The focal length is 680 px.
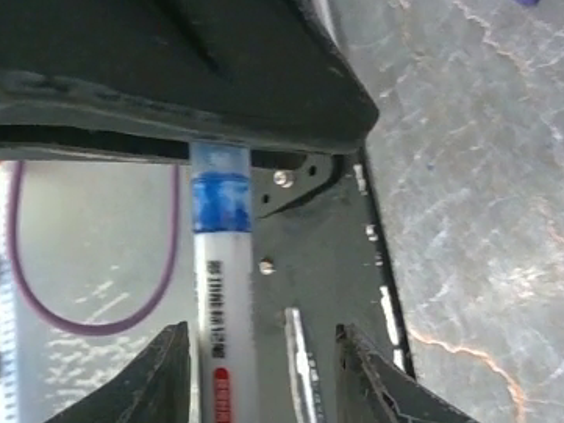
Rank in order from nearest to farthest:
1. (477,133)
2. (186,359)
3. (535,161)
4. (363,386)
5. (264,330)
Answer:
(363,386)
(186,359)
(535,161)
(477,133)
(264,330)

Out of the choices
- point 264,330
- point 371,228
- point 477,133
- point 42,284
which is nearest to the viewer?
point 477,133

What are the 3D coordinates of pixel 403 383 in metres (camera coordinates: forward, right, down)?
(0.106, 0.019, 0.028)

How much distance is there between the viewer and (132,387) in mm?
102

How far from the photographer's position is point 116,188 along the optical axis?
1.837 ft

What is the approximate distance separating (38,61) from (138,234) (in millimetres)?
435

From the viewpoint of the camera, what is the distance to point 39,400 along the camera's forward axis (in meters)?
0.61

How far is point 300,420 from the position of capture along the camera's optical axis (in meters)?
0.36

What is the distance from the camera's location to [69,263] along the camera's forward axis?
602 millimetres

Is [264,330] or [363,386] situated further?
[264,330]

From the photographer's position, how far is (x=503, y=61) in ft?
1.03

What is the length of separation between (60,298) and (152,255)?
0.15 meters

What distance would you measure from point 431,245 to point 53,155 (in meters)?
0.23

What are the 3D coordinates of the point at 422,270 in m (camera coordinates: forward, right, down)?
(0.328, 0.068, 0.029)

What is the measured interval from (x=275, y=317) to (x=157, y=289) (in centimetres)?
13.4

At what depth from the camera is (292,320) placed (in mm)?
382

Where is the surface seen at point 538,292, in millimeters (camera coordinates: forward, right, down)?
(283, 107, 34)

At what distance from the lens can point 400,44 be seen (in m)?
0.36

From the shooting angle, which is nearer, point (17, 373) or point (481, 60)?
point (481, 60)

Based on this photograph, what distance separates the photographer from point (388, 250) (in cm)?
34.8

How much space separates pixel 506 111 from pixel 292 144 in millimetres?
205

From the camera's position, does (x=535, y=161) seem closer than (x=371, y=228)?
Yes

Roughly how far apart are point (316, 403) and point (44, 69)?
0.974ft
